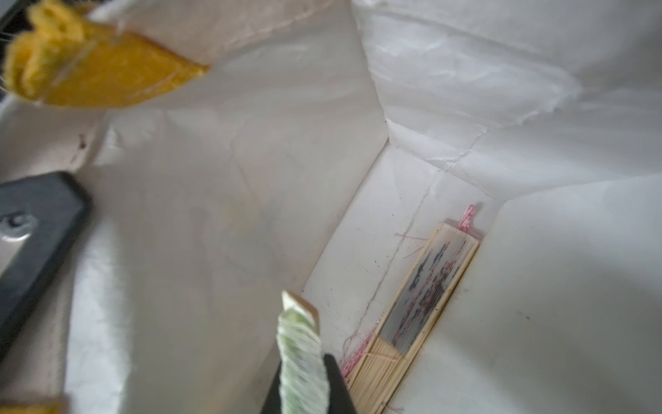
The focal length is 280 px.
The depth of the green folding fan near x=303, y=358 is 3 inches.
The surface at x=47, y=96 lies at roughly 3 inches from the camera.
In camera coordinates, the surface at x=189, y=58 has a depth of 3 inches.
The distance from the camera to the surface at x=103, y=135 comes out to 4 inches.
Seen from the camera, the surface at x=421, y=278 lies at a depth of 10 inches.
